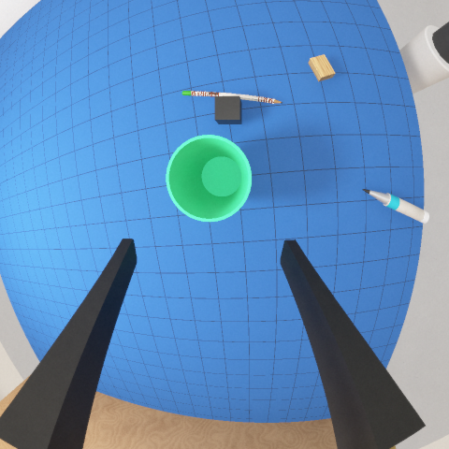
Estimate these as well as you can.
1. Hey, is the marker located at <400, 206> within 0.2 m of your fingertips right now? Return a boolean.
false
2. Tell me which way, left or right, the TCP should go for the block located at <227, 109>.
right
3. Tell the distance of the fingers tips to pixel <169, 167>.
0.116 m
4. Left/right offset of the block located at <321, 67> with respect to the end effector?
right by 0.145 m
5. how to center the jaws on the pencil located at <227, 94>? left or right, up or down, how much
right by 0.028 m, up by 0.101 m
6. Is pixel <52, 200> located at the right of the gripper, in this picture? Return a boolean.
false
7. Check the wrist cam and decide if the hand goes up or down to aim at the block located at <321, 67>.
up
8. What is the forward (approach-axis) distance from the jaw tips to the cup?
0.178 m
